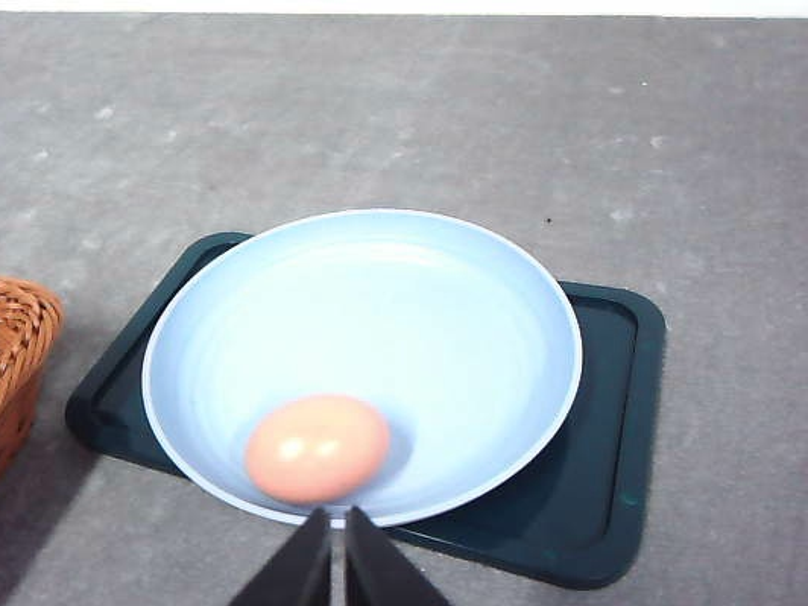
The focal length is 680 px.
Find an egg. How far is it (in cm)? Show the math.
Location: (316, 447)
Endpoints: (246, 449), (388, 449)
Size in pixels = 388 - 246 = 142 px
Real size: about 5.6 cm
Depth = focal length * real size / size in pixels = 680 * 5.6 / 142 = 26.8 cm
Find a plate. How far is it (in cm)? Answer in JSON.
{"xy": [415, 312], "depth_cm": 35.4}
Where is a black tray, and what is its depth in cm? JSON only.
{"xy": [562, 524], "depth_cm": 27.2}
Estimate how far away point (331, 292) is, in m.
0.37
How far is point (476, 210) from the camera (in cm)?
42.4
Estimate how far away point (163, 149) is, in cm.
52.0
